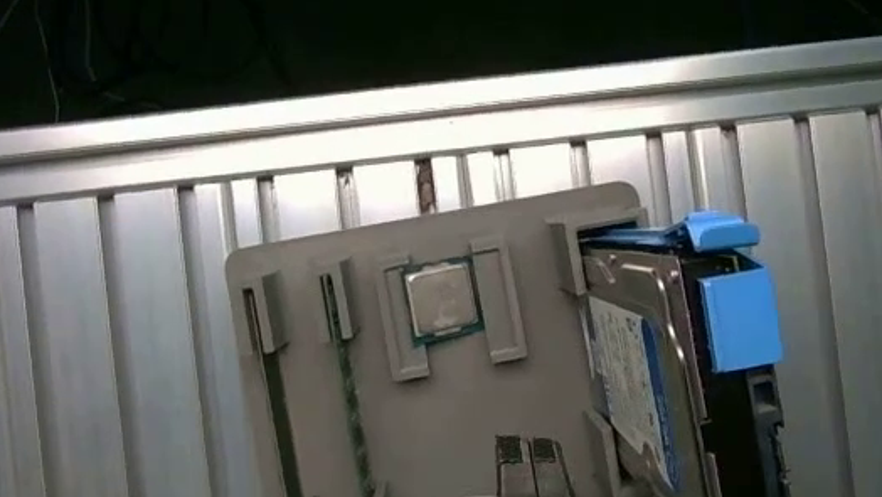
If you covered the left half of this photo with your hand, would most of the disk still be visible?
yes
If a finger tracing straight across the picture must touch the disk before the processor chip at (436,299), does it start from the left or right?
right
